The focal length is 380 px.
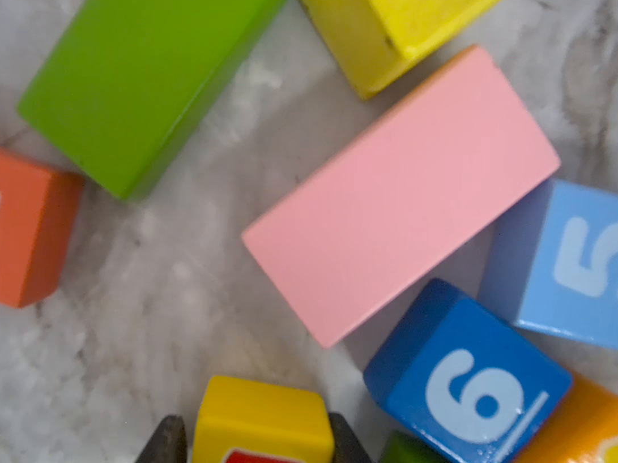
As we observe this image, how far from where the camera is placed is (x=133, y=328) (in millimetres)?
88

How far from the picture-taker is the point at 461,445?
0.082 m

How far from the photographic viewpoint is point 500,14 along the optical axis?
90mm

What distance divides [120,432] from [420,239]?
0.083m

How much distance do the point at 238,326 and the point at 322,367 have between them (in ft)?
0.071

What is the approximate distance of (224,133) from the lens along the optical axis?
84mm

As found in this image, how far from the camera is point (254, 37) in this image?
7.4 cm

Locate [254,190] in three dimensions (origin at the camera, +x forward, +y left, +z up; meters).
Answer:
(0.086, 0.013, 0.009)

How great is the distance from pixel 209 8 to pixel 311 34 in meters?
0.025

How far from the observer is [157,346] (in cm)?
8.9

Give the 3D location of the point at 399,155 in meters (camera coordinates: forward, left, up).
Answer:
(0.075, -0.017, 0.014)

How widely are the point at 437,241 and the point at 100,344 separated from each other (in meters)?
0.080

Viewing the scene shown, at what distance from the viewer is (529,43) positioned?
0.302 ft

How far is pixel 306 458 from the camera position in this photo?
3.10 inches

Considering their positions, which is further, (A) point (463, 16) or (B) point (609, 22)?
(B) point (609, 22)

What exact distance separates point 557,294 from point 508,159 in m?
0.026

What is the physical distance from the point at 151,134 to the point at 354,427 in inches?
3.04

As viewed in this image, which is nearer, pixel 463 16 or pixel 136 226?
pixel 463 16

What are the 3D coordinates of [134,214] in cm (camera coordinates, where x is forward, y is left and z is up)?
(8.5, 4.1, 0.4)

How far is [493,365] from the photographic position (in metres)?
0.082
